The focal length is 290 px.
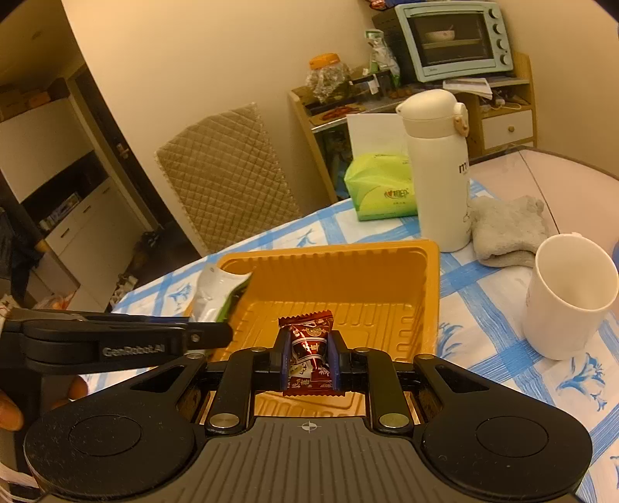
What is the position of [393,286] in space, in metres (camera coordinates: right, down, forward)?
(0.087, 0.020, 0.293)

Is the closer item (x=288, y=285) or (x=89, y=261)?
(x=288, y=285)

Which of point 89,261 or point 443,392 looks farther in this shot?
point 89,261

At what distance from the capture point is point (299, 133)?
114.6 cm

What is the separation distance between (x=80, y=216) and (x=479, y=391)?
9.129 feet

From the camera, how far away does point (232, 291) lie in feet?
0.73

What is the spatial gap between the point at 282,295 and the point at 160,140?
1.12m

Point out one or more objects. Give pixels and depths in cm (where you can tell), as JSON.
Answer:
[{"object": "green tissue pack", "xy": [381, 186], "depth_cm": 38.3}, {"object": "white mug", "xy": [573, 294]}, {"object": "orange plastic tray", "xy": [387, 263], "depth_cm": 28.1}, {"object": "grey cloth", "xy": [507, 228], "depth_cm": 28.4}, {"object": "white bottle", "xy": [437, 170], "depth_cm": 26.3}, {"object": "dark red wrapped candy", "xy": [310, 348], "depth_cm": 13.3}]

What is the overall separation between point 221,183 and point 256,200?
152mm

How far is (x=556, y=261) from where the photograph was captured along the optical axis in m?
0.18

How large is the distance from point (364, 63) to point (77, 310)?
2426 millimetres

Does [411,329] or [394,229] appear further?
[394,229]

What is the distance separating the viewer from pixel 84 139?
2.04 metres

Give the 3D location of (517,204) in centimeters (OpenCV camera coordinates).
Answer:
(27.7, -8.5, 30.8)

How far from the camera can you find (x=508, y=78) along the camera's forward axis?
706mm

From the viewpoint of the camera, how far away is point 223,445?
48mm

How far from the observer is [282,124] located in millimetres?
1111

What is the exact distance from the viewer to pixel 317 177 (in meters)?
1.28
